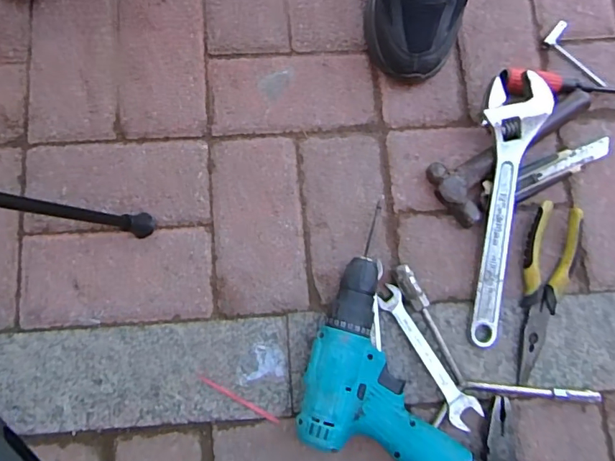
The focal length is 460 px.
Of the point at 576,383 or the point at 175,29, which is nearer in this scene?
the point at 576,383

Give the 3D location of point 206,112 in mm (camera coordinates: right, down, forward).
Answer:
(-115, -134, 517)

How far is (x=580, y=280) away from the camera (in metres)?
0.509

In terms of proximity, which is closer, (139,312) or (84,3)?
(139,312)

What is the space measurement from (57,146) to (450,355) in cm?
47.0

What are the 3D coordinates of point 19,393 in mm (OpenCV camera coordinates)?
(-283, 160, 437)

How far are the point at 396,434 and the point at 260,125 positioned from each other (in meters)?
0.344

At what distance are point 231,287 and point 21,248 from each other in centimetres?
22.2

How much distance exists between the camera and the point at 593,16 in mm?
588

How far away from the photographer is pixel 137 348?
45.9cm

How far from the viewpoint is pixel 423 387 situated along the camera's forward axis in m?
0.475

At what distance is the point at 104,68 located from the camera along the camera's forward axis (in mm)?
509

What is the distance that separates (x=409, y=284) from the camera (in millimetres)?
478

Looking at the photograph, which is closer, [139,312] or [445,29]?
[139,312]

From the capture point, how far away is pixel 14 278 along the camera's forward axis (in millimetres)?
457

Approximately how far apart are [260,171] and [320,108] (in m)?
0.102

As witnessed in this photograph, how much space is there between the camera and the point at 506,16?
0.575m

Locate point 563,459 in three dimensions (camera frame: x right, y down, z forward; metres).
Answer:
(0.244, 0.219, 0.460)

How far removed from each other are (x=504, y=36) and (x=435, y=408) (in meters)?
0.434

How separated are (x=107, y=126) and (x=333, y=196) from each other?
0.262m

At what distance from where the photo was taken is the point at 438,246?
508mm
